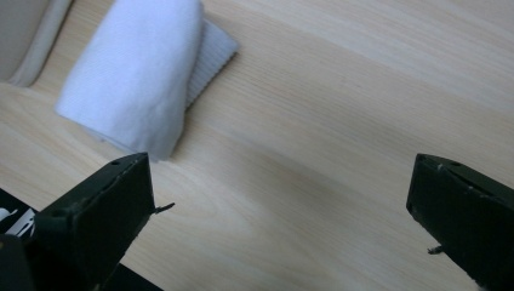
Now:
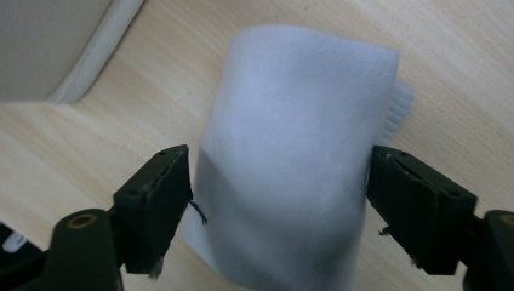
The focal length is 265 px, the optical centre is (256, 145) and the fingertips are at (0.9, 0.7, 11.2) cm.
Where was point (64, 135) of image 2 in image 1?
[26, 108]
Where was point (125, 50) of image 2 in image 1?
[59, 46]
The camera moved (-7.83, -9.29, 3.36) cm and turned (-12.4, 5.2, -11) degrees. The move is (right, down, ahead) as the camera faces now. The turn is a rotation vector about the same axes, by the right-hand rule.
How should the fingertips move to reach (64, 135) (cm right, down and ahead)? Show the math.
Match in image 1: (26, 108)
Lens distortion: small
With the camera's turn undone = (26, 108) rotated by (12.4, -5.2, 11) degrees = (-22, -15)
Disparity in y = -15 - 135 = -150 px
Pixels from centre = -15 - 145 = -160 px
Depth = (focal length × move down - pixels from centre × move ahead) / disparity = (265 × (-9.29) - (-160) × 3.36) / (-150) = (-2461.85 - (-537.6)) / (-150) = -1924.25 / (-150) = 12.8 cm
Right of the camera = (x - centre x) × depth / focal length = (64 - 256) × 12.8 / 265 = -9.3 cm
Down from the camera = (y - centre y) × depth / focal length = (135 - 145) × 12.8 / 265 = -0.5 cm
From the fingertips = (right, down, depth) - fingertips = (-9.3, -0.5, 12.8) - (0.9, 0.7, 11.2) = (-10.2, -1.2, 1.6) cm
Between the fingers? no
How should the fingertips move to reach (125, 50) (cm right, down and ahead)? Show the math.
Match in image 1: (59, 46)
Lens distortion: small
With the camera's turn undone = (59, 46) rotated by (12.4, -5.2, 11) degrees = (21, -87)
Disparity in y = -87 - 50 = -137 px
Pixels from centre = -87 - 145 = -232 px
Depth = (focal length × move down - pixels from centre × move ahead) / disparity = (265 × (-9.29) - (-232) × 3.36) / (-137) = (-2461.85 - (-779.52)) / (-137) = -1682.33 / (-137) = 12.3 cm
Right of the camera ≈ -6.2 cm
Down from the camera ≈ -4.5 cm
From the fingertips = (right, down, depth) - fingertips = (-6.2, -4.5, 12.3) - (0.9, 0.7, 11.2) = (-7.1, -5.2, 1.1) cm
Between the fingers? no
